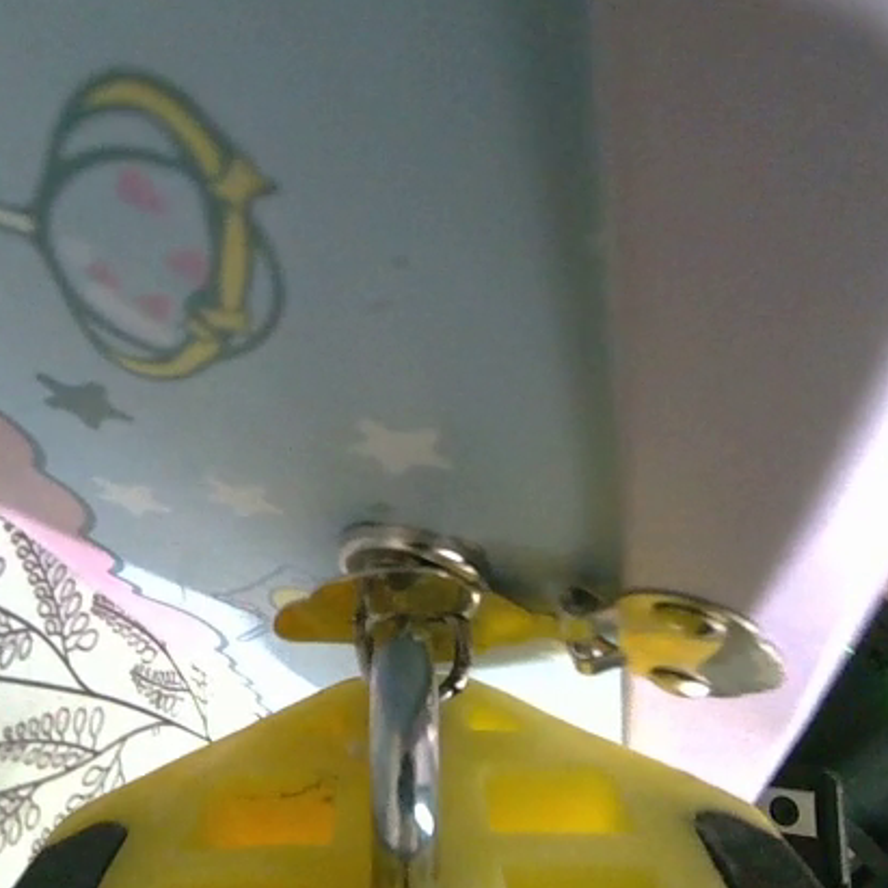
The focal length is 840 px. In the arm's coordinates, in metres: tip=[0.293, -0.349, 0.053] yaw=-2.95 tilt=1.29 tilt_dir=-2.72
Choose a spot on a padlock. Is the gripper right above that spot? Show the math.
Padlock: at (402, 655)
Where the gripper would land: (127, 676)
Offset right in the image ≈ -0.020 m, after correcting for the viewing angle (in raw pixels, the point is right of the landing spot)
Offset up in the image ≈ 0.019 m
Image right, in the arm's axes = (cos(yaw), sin(yaw)) = (cos(-2.95), sin(-2.95)) = (-0.982, -0.190)
Image up, in the arm's axes = (-sin(yaw), cos(yaw)) = (0.190, -0.982)
Move = offset right · image right + offset up · image up = -0.020 · (-0.982, -0.190) + 0.019 · (0.190, -0.982) = (0.023, -0.015) m
Goal = tip + move = (0.293, -0.349) + (0.023, -0.015) = (0.316, -0.364) m
Distance to move = √(0.023² + (-0.015)²) = 0.027 m
Lined up (within 0.02 m)? 0.027 ≥ 0.02, so no
